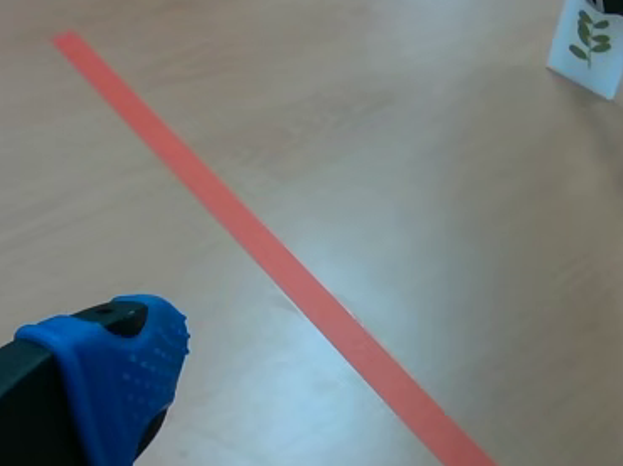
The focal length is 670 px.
Operator: Which one is more in the foreground, pixel (416, 290) or pixel (85, 7)? Format: JSON
Robot: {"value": "pixel (416, 290)"}
Operator: If you measured from the camera, would pixel (194, 175) or pixel (312, 327) be closer? Format: JSON
Robot: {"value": "pixel (312, 327)"}
Operator: Could you check which is nearer to the camera, pixel (100, 234) or pixel (271, 52)? Format: JSON
Robot: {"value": "pixel (100, 234)"}
Operator: What's the range from the camera to pixel (142, 377)? Answer in mm. Format: JSON
Robot: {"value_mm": 102}
Operator: What's the straight distance from pixel (100, 234) over to pixel (416, 290)? Answer in mm. Format: JSON
Robot: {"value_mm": 183}
